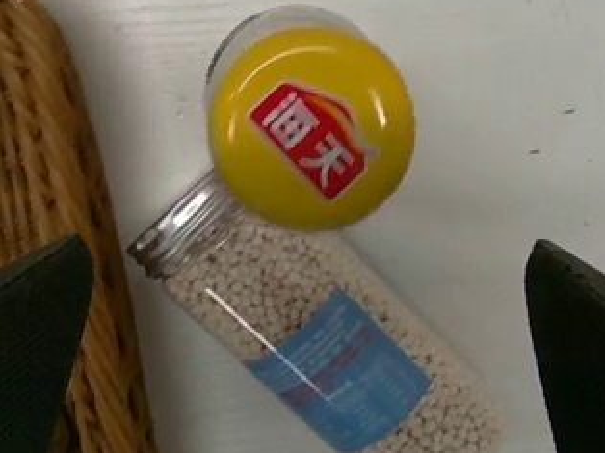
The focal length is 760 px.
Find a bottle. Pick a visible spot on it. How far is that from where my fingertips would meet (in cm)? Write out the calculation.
Where the fingertips would meet: at (305, 257), depth ≈ 14.9 cm
Bottle: at (288, 297), depth ≈ 26.7 cm
Forward = object depth - fingertip depth = 26.7 - 14.9 = 11.8 cm
Right of the fingertips ≈ -1.1 cm
Down from the fingertips ≈ 2.7 cm
Distance = sqrt(forward^2 + right^2 + down^2) = sqrt(11.8^2 + (-1.1)^2 + 2.7^2) = 12.2 cm
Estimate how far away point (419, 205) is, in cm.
31.5
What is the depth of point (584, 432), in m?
0.11
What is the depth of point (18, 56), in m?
0.23
